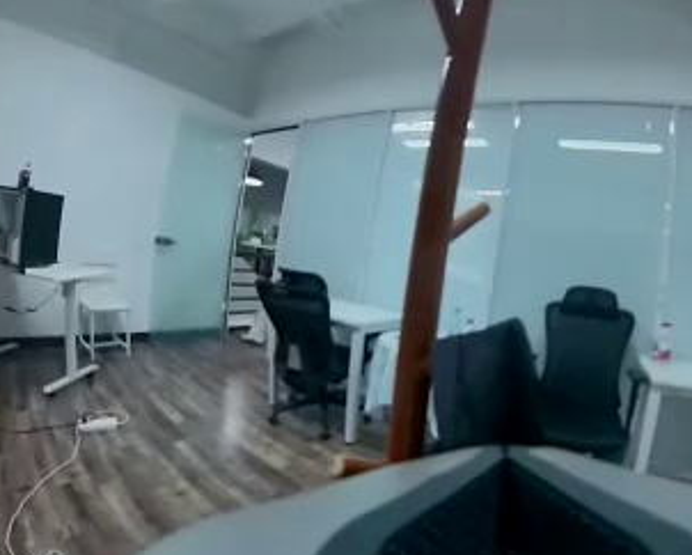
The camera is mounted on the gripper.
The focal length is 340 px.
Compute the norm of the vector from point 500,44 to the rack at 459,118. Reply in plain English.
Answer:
The Euclidean distance from point 500,44 to the rack at 459,118 measures 2.86 meters.
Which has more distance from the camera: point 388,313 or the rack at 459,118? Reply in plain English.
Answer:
Depth comparison of the rack at 459,118 and point 388,313: the farther is point 388,313.
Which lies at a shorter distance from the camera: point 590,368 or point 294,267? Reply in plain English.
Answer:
For point 590,368 versus point 294,267, closer to the camera is point 590,368.
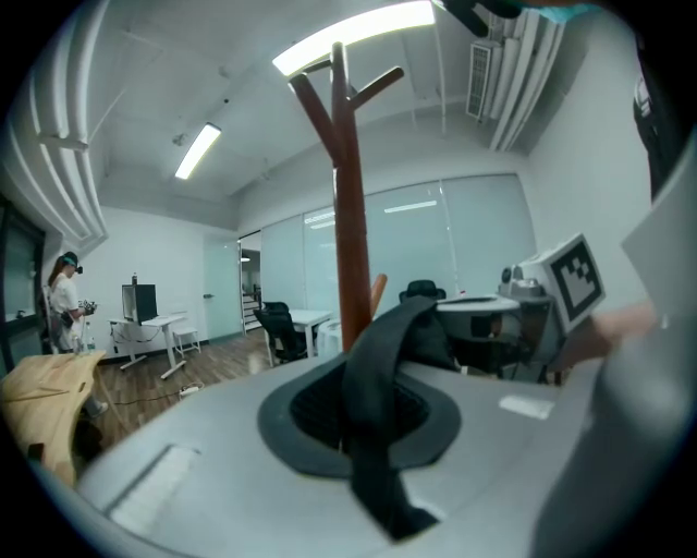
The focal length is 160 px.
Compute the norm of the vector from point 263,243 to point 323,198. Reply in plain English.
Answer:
The Euclidean distance from point 263,243 to point 323,198 measures 1.65 meters.
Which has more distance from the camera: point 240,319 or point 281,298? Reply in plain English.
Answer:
Depth comparison of point 281,298 and point 240,319: the farther is point 240,319.
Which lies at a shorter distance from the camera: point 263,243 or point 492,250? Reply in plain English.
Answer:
For point 263,243 versus point 492,250, closer to the camera is point 492,250.
